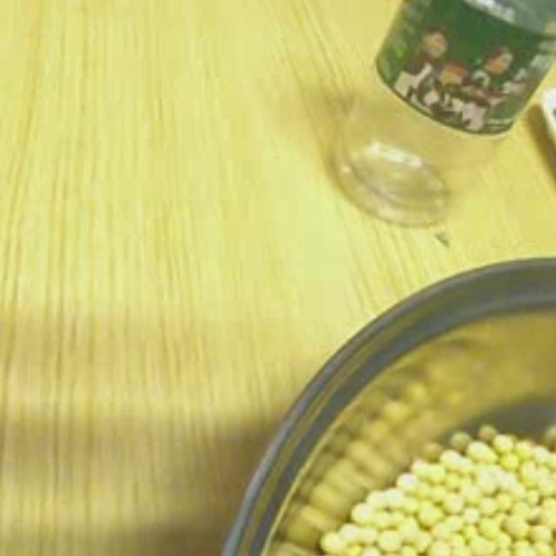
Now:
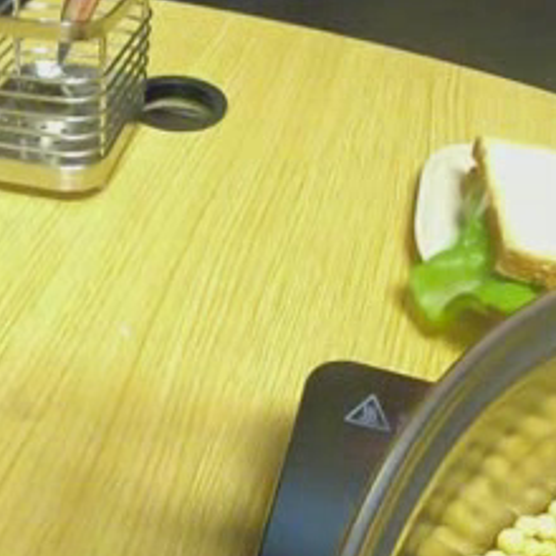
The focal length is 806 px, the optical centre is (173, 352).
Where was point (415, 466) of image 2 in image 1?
moved
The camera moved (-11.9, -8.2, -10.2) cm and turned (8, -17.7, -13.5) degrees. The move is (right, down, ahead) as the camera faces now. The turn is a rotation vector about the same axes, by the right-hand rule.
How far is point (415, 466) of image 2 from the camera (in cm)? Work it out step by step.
Match in image 1: it moved, so can't triangulate
Depth by eye ≈ 12.8 cm
